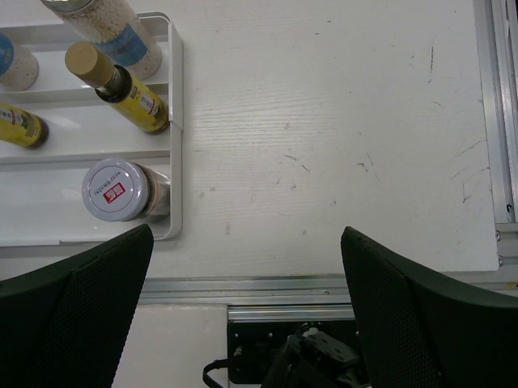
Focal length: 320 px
**Give the depth of the tray relative to the camera. In centimeters, please. Answer in a sentence.**
The camera is separated from the tray by 39.9 cm.

**Please compare the jar seen at x=19, y=64 and the lid seen at x=116, y=191 and say which is nearer to the camera. Answer in a sentence.**
Between the jar seen at x=19, y=64 and the lid seen at x=116, y=191, the one more in the foreground is the lid.

**Is the lid seen at x=116, y=191 more than 4 cm in width? True or false?**
True

